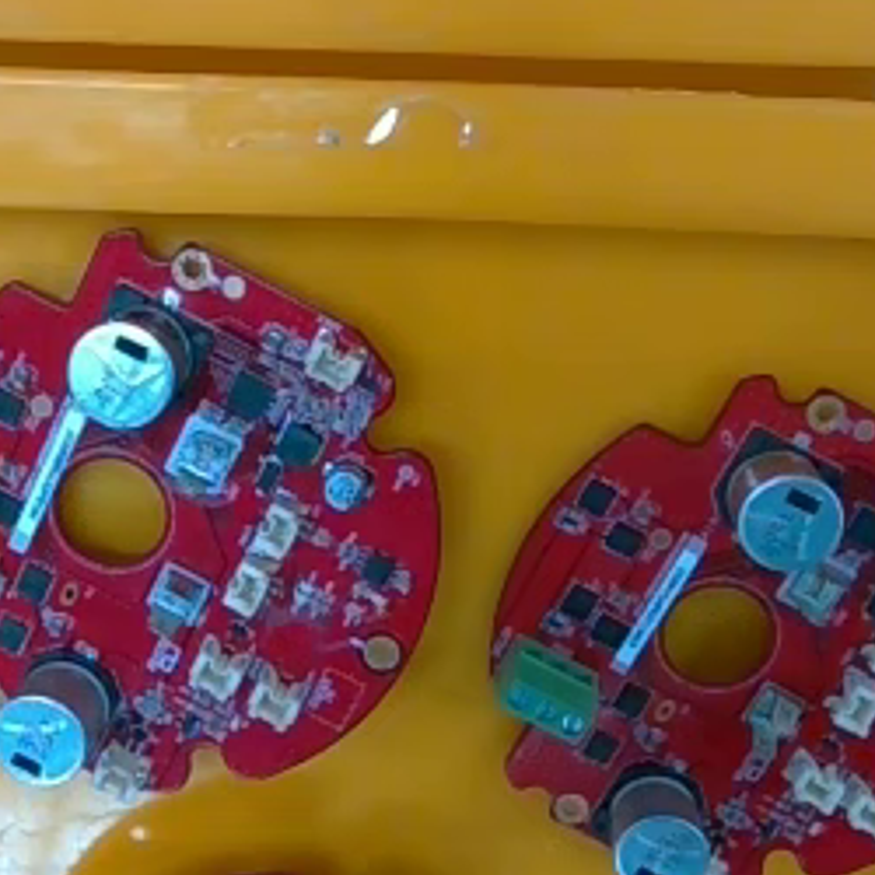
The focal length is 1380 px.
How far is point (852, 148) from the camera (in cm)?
15.0
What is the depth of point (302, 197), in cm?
15.1
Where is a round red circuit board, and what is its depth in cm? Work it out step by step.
Position in the image: (281, 579)
Edges: (74, 675), (293, 300)
Size in the image = √((293 - 74)² + (675 - 300)²) = 434 px
Real size ≈ 7.4 cm
Distance = focal length · real size / size in the image = 1380 · 7.4 / 434 = 23.5 cm
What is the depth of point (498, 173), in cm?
15.0
